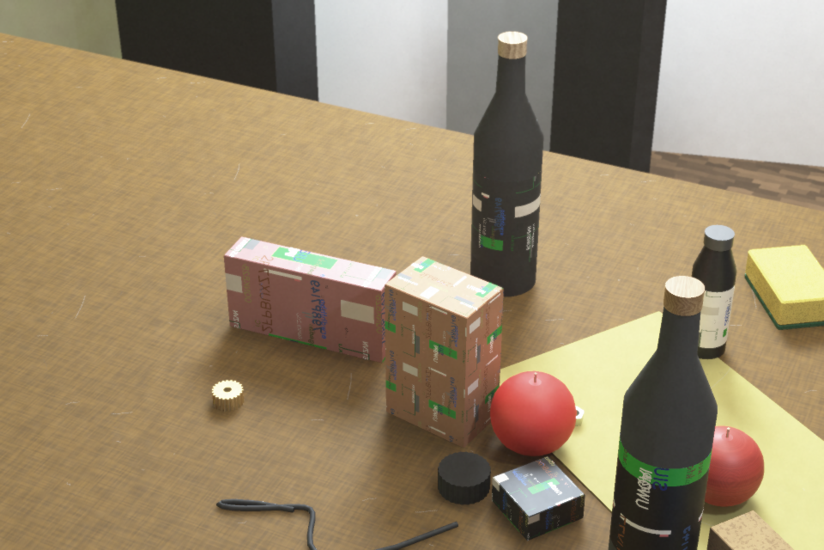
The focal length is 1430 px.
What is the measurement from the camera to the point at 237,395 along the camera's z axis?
1454 mm

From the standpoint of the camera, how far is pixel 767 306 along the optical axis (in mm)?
1595

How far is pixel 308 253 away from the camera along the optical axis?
1.53m

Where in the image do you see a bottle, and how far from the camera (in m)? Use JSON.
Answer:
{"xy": [666, 435], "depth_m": 1.135}

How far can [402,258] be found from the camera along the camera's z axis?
1696 mm

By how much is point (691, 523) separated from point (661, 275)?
0.52 meters

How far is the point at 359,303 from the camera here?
1493mm

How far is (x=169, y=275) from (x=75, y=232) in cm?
16.0

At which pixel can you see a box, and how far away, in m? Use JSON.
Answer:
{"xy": [307, 297], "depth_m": 1.516}

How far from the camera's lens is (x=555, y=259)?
5.558 ft

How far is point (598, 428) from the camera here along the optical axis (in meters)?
1.43

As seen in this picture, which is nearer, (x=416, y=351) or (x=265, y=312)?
(x=416, y=351)

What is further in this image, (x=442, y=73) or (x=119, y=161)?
(x=442, y=73)

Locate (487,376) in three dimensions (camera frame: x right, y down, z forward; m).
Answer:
(0.074, 0.099, 1.400)

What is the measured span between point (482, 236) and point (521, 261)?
5.3 centimetres

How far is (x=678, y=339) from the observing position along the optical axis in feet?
3.64

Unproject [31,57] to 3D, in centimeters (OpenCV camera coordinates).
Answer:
(-57.5, -32.8, 216.4)

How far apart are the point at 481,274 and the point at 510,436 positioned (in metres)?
0.30

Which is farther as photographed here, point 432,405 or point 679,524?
point 432,405
